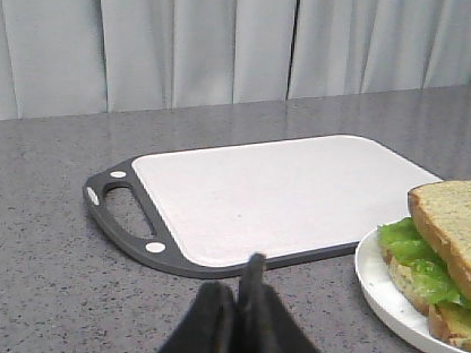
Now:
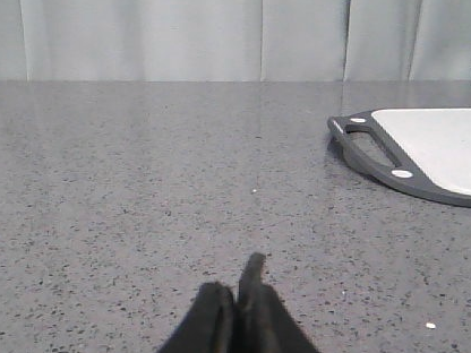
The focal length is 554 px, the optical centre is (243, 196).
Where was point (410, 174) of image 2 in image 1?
[163, 247]
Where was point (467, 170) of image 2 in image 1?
[214, 233]
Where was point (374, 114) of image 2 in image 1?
[134, 164]
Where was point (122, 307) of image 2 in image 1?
out of view
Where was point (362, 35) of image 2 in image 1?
[121, 67]
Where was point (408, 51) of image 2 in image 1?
[168, 80]
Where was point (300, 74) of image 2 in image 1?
[62, 108]
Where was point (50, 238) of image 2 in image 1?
out of view
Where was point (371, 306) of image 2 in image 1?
out of view
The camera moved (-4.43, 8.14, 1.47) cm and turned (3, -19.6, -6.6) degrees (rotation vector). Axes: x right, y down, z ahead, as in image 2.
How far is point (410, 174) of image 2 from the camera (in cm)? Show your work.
Match in image 1: (163, 247)
Lens distortion: small
Without the rotation = (163, 247) rotated by (-3, 19.6, 6.6) degrees = (347, 279)
Disparity in y = 279 - 174 = 105 px
Pixels from centre = 279 - 196 = 83 px
Depth = (focal length · move down - pixels from centre · move ahead) / disparity = (554 · 8.14 - 83 · 1.47) / 105 = (4509.56 - 122.01) / 105 = 4387.55 / 105 = 41.8 cm
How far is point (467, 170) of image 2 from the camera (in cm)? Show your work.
Match in image 1: (214, 233)
Lens distortion: small
Without the rotation = (214, 233) rotated by (-3, 19.6, 6.6) degrees = (402, 272)
Disparity in y = 272 - 170 = 102 px
Pixels from centre = 272 - 196 = 76 px
Depth = (focal length · move down - pixels from centre · move ahead) / disparity = (554 · 8.14 - 76 · 1.47) / 102 = (4509.56 - 111.72) / 102 = 4397.84 / 102 = 43.1 cm
